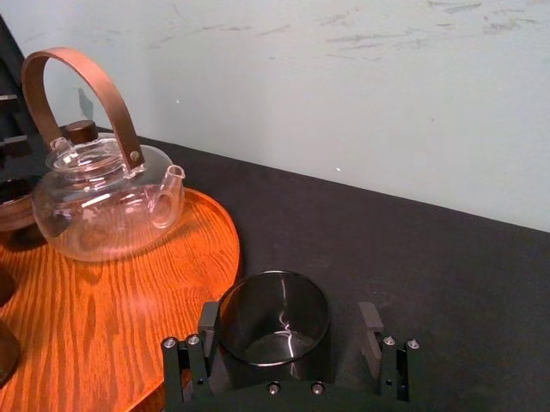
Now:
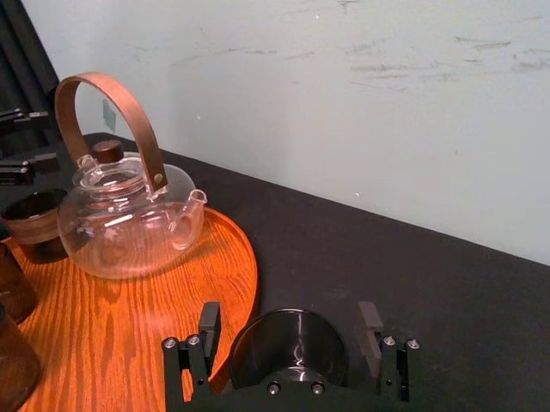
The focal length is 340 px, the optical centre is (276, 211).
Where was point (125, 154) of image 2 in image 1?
[100, 134]
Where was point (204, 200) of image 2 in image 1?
[181, 175]
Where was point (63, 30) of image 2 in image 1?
[30, 16]
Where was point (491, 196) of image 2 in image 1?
[468, 162]
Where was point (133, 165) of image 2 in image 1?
[108, 145]
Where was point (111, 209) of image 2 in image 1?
[87, 188]
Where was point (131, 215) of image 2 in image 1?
[109, 195]
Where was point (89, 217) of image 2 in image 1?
[65, 199]
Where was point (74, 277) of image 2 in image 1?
[53, 262]
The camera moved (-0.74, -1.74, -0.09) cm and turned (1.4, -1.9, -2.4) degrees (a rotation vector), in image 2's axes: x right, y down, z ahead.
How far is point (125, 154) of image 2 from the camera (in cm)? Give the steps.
Match in image 1: (100, 134)
Lens distortion: small
Corrected for the turn = (100, 134) rotated by (-1.4, 1.9, 2.4) degrees = (118, 137)
Parallax in y = 137 - 154 = -17 px
Pixels from centre = 137 - 211 = -74 px
Depth = (focal length × move down - pixels from centre × move ahead) / parallax = (340 × (-1.74) - (-74) × (-0.09)) / (-17) = (-591.6 - 6.66) / (-17) = -598.26 / (-17) = 35.2 cm
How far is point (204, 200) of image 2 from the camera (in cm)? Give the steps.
Match in image 1: (181, 175)
Lens distortion: small
Corrected for the turn = (181, 175) rotated by (-1.4, 1.9, 2.4) degrees = (195, 180)
Parallax in y = 180 - 200 = -20 px
Pixels from centre = 180 - 211 = -31 px
Depth = (focal length × move down - pixels from centre × move ahead) / parallax = (340 × (-1.74) - (-31) × (-0.09)) / (-20) = (-591.6 - 2.79) / (-20) = -594.39 / (-20) = 29.7 cm
